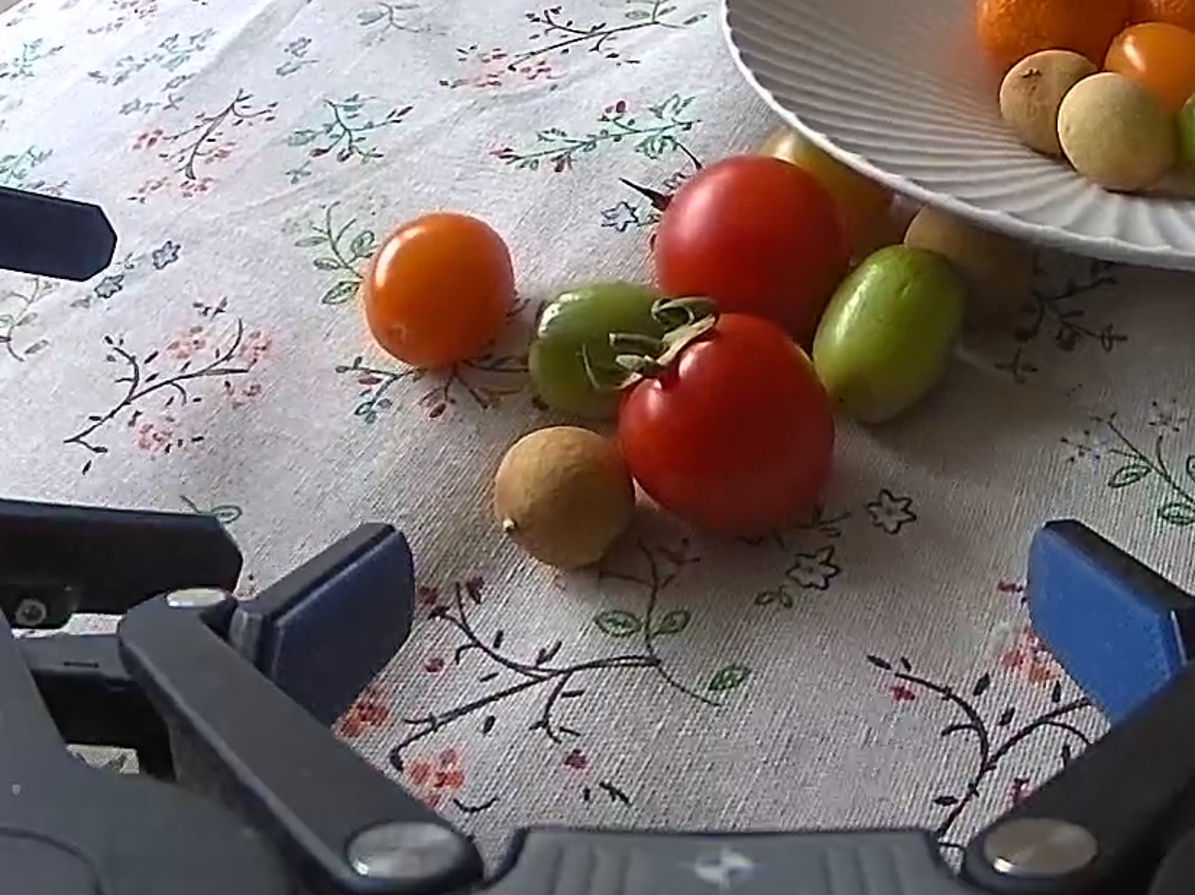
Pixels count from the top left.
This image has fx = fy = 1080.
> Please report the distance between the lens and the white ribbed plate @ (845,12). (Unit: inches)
approx. 11.0 in
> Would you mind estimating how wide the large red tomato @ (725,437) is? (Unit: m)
approx. 0.035 m
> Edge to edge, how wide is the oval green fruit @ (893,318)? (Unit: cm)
approx. 2.5 cm
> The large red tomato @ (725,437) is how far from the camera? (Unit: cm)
approx. 17.3 cm
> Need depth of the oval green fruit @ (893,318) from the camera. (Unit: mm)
approx. 196 mm
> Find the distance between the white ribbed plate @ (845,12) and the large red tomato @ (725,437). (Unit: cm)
approx. 14.9 cm
